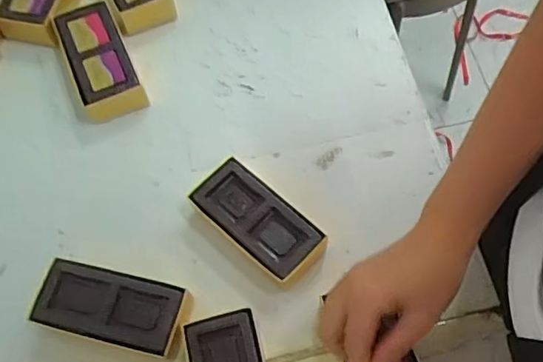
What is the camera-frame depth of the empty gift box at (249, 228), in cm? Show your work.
Edges: (209, 175), (312, 265)
Real size parallel to the image plane ≈ 11.7 cm
Apparent size = sqrt((312 - 209)^2 + (265 - 175)^2) = 137 px
Focal length ≈ 540 px
Depth = focal length * real size / apparent size = 540 * 11.7 / 137 = 46.1 cm
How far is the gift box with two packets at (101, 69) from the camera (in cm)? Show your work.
Edges: (79, 7), (117, 118)
Real size parallel to the image plane ≈ 11.2 cm
Apparent size = sqrt((117 - 79)^2 + (118 - 7)^2) = 117 px
Depth = focal length * real size / apparent size = 540 * 11.2 / 117 = 51.7 cm
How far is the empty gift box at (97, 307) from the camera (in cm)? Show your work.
Edges: (39, 290), (178, 325)
Real size parallel to the image plane ≈ 11.6 cm
Apparent size = sqrt((178 - 39)^2 + (325 - 290)^2) = 143 px
Depth = focal length * real size / apparent size = 540 * 11.6 / 143 = 43.8 cm
